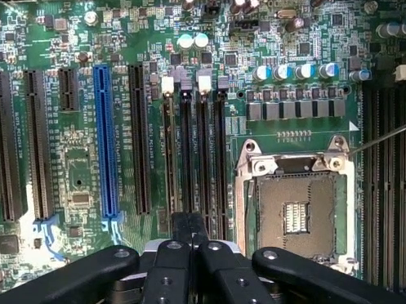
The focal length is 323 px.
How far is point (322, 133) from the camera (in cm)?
20.2
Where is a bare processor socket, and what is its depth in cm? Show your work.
Pixel: (297, 215)
Edge pixels: (235, 202), (354, 204)
Size in the image = √((354 − 235)² + (204 − 202)²) = 119 px
True size ≈ 7.7 cm
Distance = focal length × true size ÷ size in the image = 323 × 7.7 ÷ 119 = 20.9 cm
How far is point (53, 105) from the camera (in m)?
0.198
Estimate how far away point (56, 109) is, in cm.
19.8
